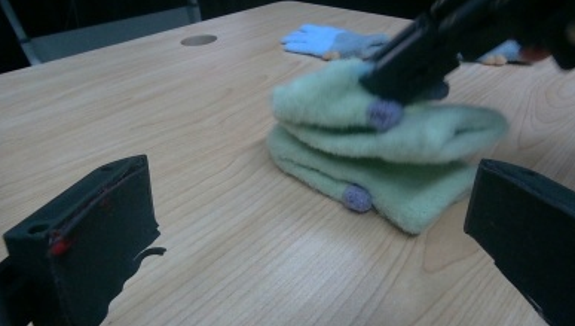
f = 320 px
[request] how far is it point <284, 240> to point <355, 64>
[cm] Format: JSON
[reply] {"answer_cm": 9.6}
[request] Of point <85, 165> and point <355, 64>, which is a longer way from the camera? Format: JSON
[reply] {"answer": "point <85, 165>"}
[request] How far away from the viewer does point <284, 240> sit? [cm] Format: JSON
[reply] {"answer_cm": 16.2}
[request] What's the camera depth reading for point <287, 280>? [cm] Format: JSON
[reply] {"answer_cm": 14.4}
